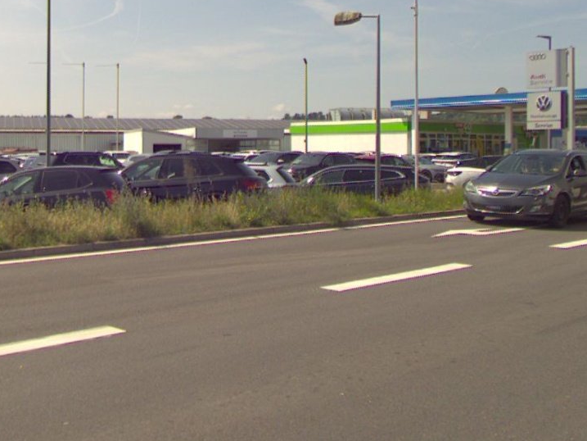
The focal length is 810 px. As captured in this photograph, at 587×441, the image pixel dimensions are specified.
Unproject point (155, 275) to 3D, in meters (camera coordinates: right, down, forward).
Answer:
(-1.50, 0.60, 8.96)

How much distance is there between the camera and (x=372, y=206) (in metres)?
17.1

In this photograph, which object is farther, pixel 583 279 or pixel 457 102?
pixel 457 102

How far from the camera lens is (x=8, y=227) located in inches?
404

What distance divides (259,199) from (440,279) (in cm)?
543

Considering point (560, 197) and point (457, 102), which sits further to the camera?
point (457, 102)

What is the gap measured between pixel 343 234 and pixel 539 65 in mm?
18080

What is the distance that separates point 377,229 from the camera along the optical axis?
15.0 metres

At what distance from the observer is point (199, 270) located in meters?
9.43

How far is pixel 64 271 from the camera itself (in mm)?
8888

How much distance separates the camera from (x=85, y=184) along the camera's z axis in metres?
13.7

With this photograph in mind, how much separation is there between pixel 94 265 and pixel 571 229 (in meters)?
10.3

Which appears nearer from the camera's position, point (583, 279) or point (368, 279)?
point (368, 279)

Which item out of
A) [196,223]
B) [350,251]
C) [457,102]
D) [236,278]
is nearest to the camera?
[236,278]

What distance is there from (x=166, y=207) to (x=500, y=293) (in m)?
5.61

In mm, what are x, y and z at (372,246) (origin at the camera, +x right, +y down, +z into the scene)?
(1090, 344, 12656)

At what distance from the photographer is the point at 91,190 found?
13583 millimetres

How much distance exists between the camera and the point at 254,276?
368 inches

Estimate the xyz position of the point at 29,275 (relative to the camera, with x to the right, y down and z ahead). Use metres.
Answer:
(-2.80, 0.61, 8.46)

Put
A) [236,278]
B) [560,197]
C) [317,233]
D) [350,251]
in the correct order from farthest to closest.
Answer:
1. [560,197]
2. [317,233]
3. [350,251]
4. [236,278]

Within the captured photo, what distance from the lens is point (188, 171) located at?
536 inches

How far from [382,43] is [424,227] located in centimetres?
436

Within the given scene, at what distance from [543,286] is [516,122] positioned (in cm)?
7219
